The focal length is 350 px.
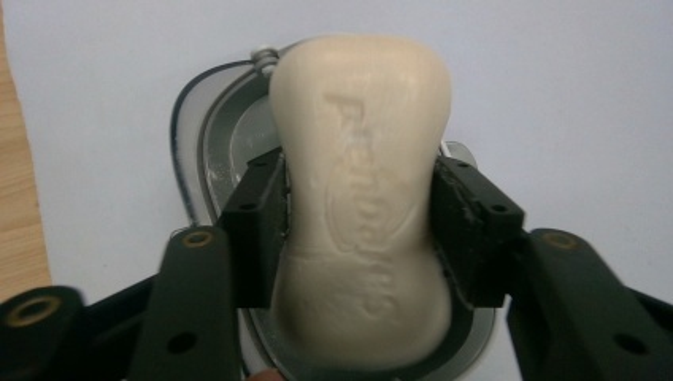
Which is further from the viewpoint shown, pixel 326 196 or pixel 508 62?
pixel 508 62

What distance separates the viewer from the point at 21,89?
164mm

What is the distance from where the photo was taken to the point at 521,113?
0.17 m

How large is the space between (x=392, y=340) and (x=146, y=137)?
146 millimetres

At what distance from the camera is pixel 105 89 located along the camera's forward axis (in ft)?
0.54

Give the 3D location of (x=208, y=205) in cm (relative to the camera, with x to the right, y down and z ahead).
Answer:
(-4.5, 0.5, 12.1)

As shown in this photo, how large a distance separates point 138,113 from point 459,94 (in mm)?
157

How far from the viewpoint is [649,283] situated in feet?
0.53

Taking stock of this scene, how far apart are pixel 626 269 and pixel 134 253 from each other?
0.752 feet

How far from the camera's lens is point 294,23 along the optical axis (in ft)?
0.57

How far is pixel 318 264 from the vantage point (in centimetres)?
8.1

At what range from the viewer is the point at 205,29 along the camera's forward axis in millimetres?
172

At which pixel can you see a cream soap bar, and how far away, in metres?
[365,197], 0.080 metres

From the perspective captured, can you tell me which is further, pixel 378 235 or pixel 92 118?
pixel 92 118

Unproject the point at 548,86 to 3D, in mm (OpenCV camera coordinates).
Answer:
(107, -53, 173)

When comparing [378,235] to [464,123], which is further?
[464,123]

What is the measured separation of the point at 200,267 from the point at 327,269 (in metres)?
0.03

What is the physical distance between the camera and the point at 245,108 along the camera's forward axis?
0.428ft
